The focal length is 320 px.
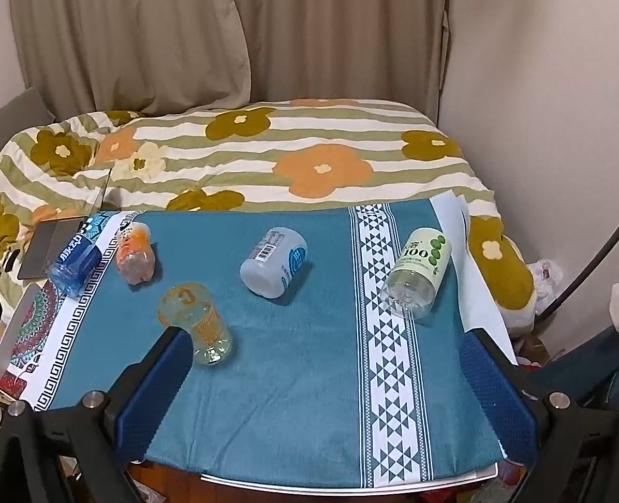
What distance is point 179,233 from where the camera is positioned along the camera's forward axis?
0.493 meters

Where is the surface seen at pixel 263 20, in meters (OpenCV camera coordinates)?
(-0.221, -1.031, 1.140)

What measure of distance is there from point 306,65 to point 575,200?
1256mm

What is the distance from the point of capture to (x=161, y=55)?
1.158 meters

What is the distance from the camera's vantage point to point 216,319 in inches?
12.35

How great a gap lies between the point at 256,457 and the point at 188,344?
23.3cm

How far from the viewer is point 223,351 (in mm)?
338

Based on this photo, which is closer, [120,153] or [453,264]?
[453,264]

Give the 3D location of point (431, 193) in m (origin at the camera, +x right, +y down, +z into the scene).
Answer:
(0.318, -0.150, 0.775)

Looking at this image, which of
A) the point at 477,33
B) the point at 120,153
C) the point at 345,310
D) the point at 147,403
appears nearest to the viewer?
the point at 147,403

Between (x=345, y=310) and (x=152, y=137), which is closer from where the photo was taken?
(x=345, y=310)

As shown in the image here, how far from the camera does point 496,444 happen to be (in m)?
0.241

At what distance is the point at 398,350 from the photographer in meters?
0.342

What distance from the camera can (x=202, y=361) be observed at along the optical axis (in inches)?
13.01

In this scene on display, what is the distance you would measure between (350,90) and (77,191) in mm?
1284

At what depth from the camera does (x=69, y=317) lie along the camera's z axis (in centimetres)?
37.6

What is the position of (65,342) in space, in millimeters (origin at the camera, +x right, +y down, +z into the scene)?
(-355, 135, 348)

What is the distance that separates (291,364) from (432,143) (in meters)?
0.933

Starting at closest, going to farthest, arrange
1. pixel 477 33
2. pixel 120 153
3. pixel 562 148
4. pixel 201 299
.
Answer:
pixel 201 299, pixel 562 148, pixel 477 33, pixel 120 153

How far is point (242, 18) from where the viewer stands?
1.080 meters

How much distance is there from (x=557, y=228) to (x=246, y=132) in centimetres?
106.6

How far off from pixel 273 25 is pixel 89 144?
0.996 metres

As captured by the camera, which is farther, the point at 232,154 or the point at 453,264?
the point at 232,154
